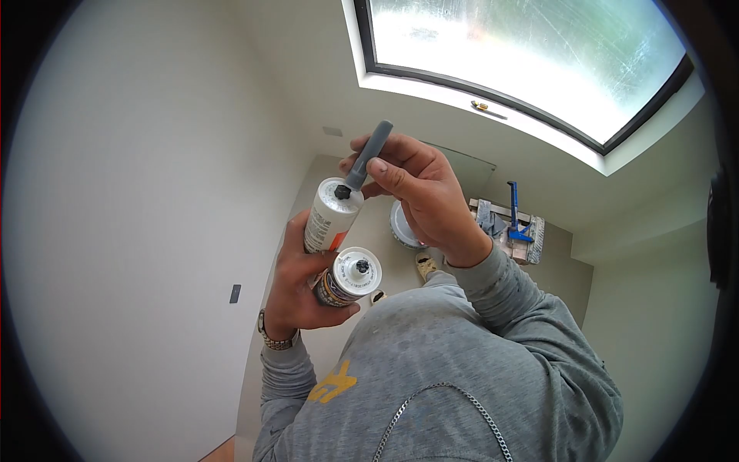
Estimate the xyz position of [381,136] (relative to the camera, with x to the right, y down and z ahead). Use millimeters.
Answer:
(13, -82, 198)

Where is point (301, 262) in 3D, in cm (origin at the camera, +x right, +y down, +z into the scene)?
(-7.3, 3.8, 25.6)

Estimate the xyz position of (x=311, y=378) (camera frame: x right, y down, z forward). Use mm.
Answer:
(-97, 263, 350)

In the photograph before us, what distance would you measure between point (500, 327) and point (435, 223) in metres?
0.238

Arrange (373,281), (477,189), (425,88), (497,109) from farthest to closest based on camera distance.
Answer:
(477,189) > (425,88) > (497,109) > (373,281)

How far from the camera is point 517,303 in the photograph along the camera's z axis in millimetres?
275

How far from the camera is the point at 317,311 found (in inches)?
10.01

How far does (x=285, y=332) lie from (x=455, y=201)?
0.876ft

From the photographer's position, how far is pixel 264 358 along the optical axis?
12.35 inches

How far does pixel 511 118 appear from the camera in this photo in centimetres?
80.1

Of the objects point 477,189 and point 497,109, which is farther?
point 477,189

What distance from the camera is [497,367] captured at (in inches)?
6.86

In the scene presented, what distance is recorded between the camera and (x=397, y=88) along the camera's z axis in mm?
911

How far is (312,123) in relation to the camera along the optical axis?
48.31 inches

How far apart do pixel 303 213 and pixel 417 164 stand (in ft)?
0.474

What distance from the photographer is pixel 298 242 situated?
27.5 cm

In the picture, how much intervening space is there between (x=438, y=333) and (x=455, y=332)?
2.2 centimetres

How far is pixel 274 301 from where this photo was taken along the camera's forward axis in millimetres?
272

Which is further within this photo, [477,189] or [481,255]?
[477,189]

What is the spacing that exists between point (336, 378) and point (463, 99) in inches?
41.42

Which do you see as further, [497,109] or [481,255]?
[497,109]

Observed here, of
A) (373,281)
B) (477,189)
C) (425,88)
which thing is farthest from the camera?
(477,189)

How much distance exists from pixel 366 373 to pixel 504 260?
218 millimetres
